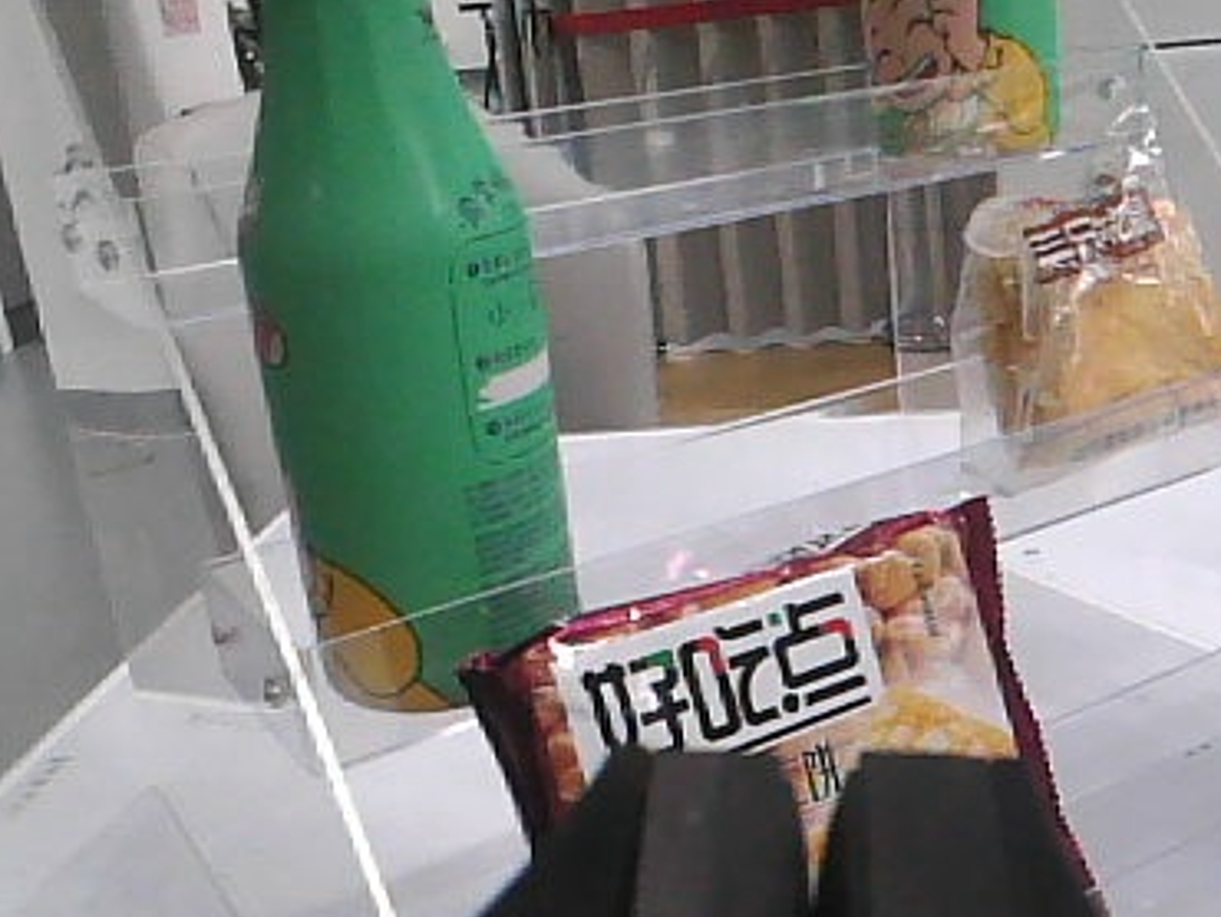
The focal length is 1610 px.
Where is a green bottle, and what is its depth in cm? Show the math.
Location: (400, 278)
Edges: (243, 265), (522, 213)
Size in the image = √((522 - 243)² + (265 - 213)²) = 284 px
Real size ≈ 6.4 cm
Distance = focal length × real size / size in the image = 1610 × 6.4 / 284 = 36.3 cm
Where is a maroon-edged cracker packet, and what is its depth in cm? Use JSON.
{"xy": [780, 691], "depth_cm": 37.9}
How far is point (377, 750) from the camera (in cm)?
38.0
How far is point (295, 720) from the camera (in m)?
0.369
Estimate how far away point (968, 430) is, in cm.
52.8
